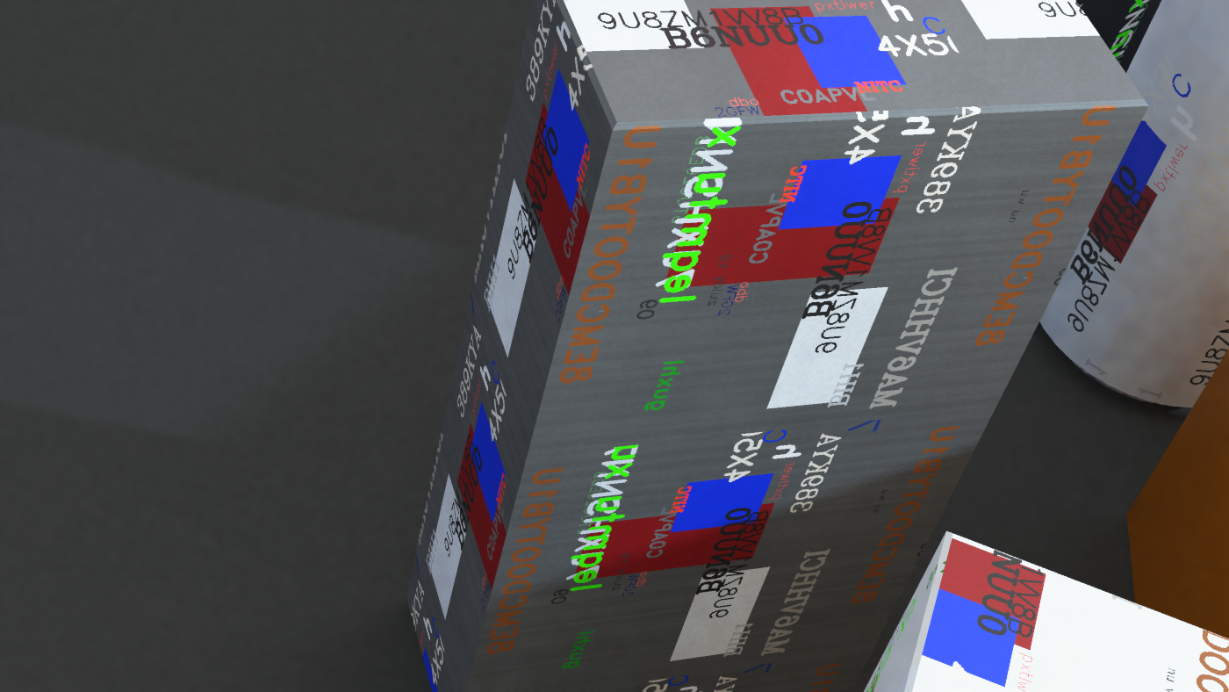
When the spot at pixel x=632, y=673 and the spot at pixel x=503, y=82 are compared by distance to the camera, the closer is the spot at pixel x=632, y=673.
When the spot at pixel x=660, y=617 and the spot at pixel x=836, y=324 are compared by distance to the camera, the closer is the spot at pixel x=836, y=324.
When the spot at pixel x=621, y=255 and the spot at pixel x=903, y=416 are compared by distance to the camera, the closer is the spot at pixel x=621, y=255.
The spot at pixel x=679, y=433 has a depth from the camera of 35.3 cm.
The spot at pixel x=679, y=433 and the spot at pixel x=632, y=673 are 7.7 cm apart.
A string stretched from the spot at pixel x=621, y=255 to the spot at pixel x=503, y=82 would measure 26.3 cm.
